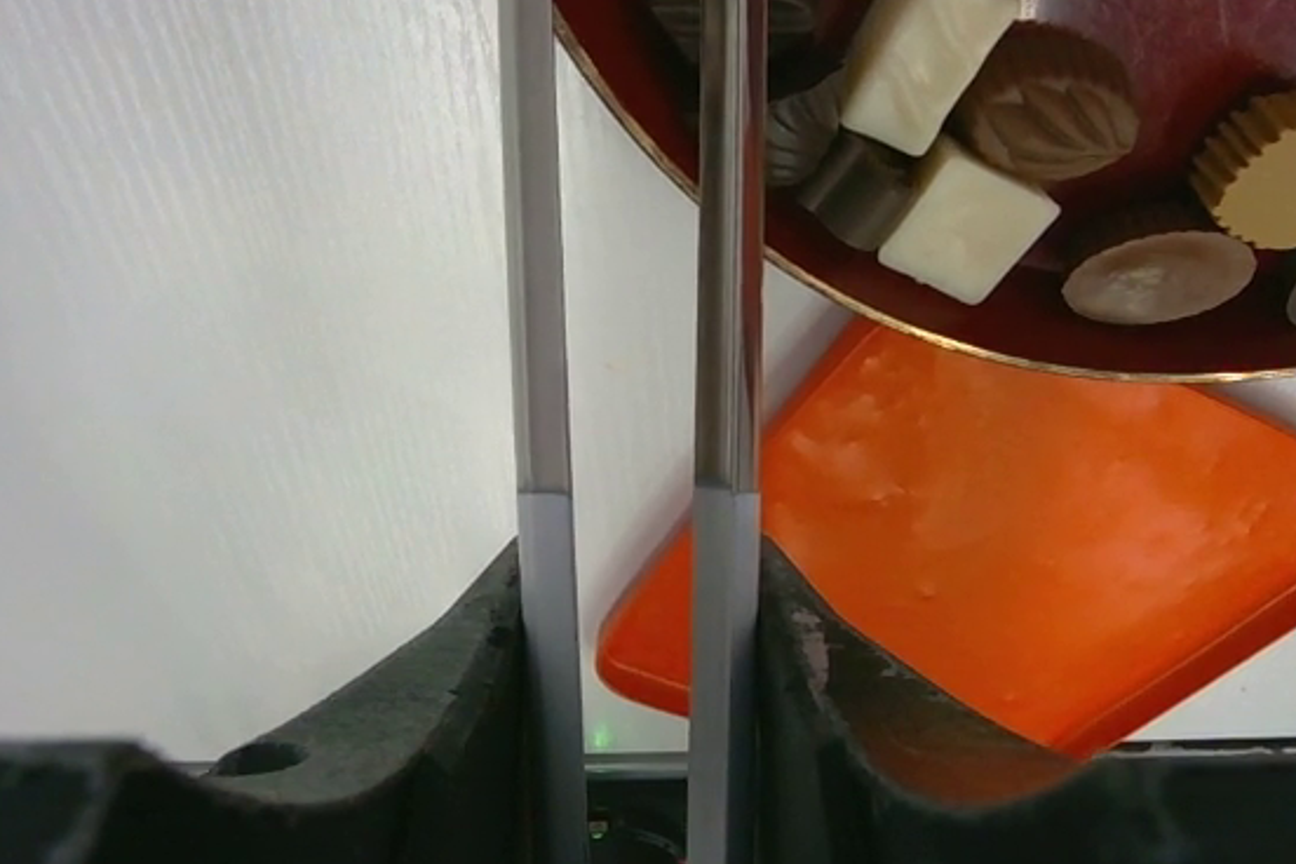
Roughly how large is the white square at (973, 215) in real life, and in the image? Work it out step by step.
Actual size ≈ 2.7 cm
Endpoints: (934, 285), (999, 171)
Size in pixels = √((999 − 934)² + (285 − 171)²) = 131 px
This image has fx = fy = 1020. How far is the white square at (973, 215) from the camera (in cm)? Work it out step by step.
Distance = focal length × actual size ÷ size in pixels = 1020 × 2.7 ÷ 131 = 21.0 cm
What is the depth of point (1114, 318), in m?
0.220
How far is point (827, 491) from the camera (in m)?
0.279
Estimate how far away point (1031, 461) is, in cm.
27.1
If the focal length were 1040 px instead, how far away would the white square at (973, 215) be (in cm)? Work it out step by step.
Distance = focal length × actual size ÷ size in pixels = 1040 × 2.7 ÷ 131 = 21.4 cm
